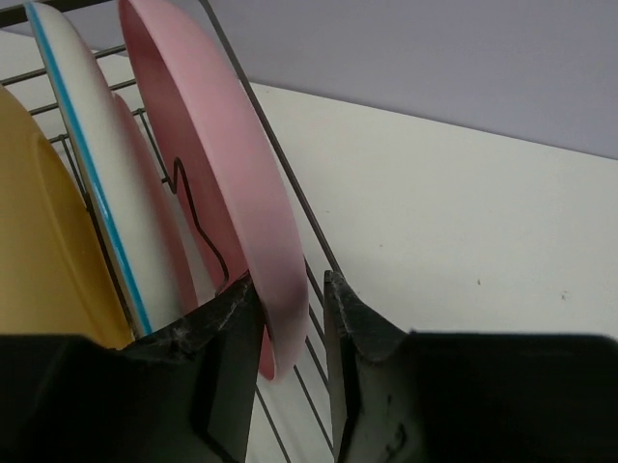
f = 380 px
Give an estimate of the distance between the surface at 575,227 and the pink plate near 222,164.
(A) 57.6 cm (B) 36.4 cm
(B)
Give an estimate of the distance between the surface at 502,214 and the surface at 351,280.
(A) 15.5 cm (B) 7.9 cm (C) 30.5 cm
(A)
Give an estimate of the distance between the surface at 558,225 and the surface at 598,330.
(A) 9.8 cm (B) 24.6 cm (C) 39.0 cm (D) 15.5 cm
(A)
Give an estimate of the distance between the surface at 554,260 and the surface at 279,354.
(A) 118.6 cm (B) 60.6 cm (C) 31.0 cm
(C)
Looking at this photo, what's the depth of the surface at 554,260?
(A) 50.8 cm (B) 34.0 cm
(B)
